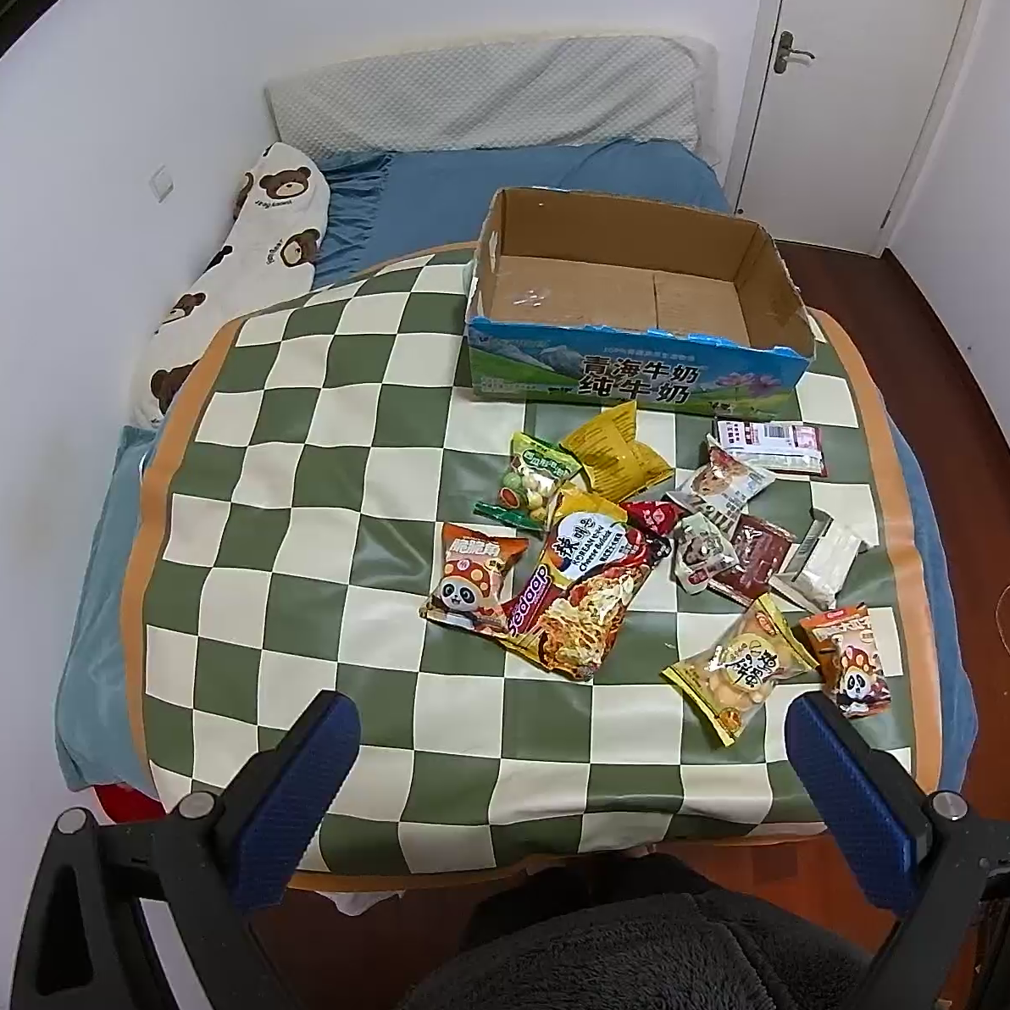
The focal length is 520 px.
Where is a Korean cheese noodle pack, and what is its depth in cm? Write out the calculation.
Position in the image: (596, 561)
Edges: (535, 663), (620, 521)
Span in the image = sqrt((620 - 535)**2 + (663 - 521)**2) = 165 px
Actual span ~ 15.3 cm
Depth = focal length * actual span / span in the image = 520 * 15.3 / 165 = 48.2 cm
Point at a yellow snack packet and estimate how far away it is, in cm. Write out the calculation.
Position in the image: (624, 466)
Edges: (594, 416), (636, 493)
Span in the image = sqrt((636 - 594)**2 + (493 - 416)**2) = 88 px
Actual span ~ 8.6 cm
Depth = focal length * actual span / span in the image = 520 * 8.6 / 88 = 50.8 cm
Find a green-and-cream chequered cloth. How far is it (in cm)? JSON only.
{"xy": [323, 439], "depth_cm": 50.5}
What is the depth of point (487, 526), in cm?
49.5
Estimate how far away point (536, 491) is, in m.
0.492
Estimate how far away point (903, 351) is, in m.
1.645
